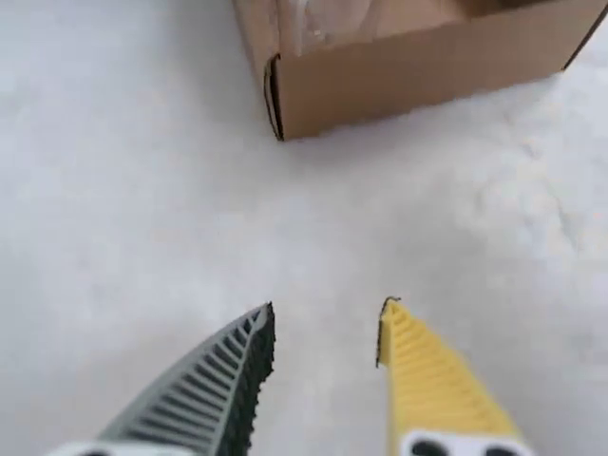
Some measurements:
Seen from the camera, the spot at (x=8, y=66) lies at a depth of 24 centimetres.
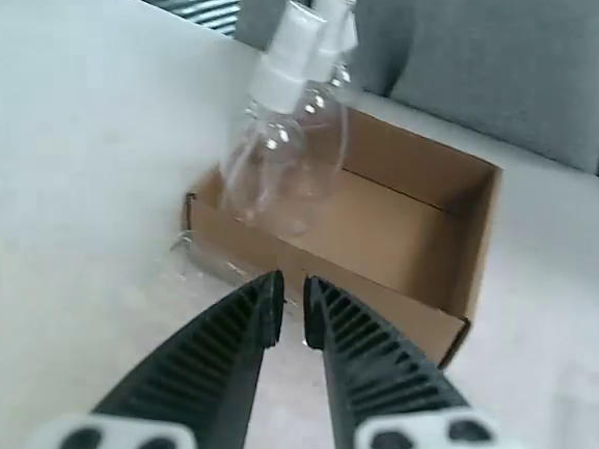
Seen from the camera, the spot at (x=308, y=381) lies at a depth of 23 centimetres.
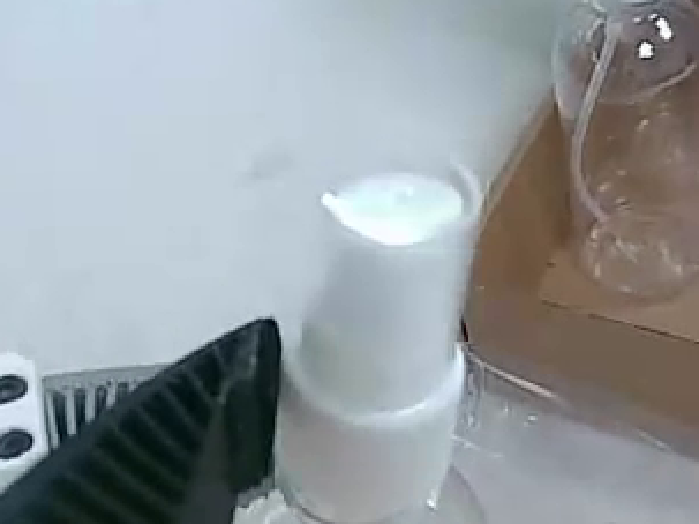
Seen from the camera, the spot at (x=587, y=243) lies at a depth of 33 centimetres.
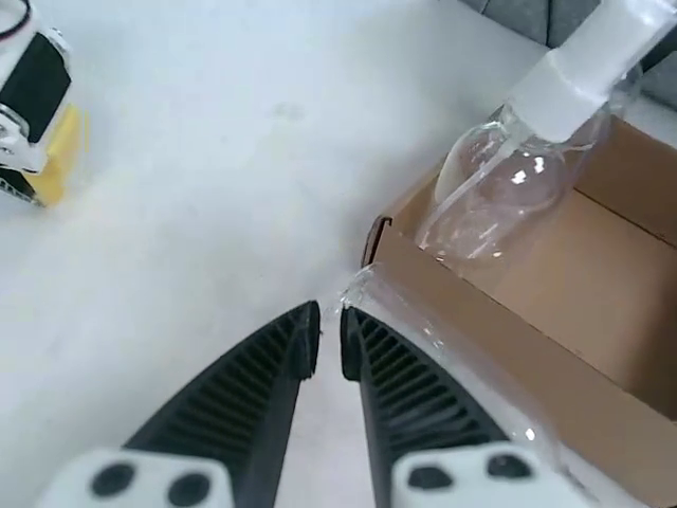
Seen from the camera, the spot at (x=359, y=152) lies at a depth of 30 centimetres.
